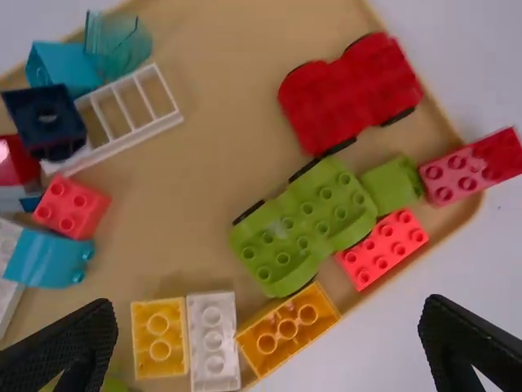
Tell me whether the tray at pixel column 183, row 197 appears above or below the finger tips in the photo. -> In the photo, the tray at pixel column 183, row 197 is above the finger tips.
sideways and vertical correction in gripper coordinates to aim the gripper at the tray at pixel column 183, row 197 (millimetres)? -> In the gripper's frame, pointing the fingers straight at the tray at pixel column 183, row 197 calls for a shift of 61 millimetres to the left and 26 millimetres down.
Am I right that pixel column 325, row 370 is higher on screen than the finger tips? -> No.
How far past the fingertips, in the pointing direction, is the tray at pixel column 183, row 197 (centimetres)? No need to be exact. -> 14 centimetres forward.
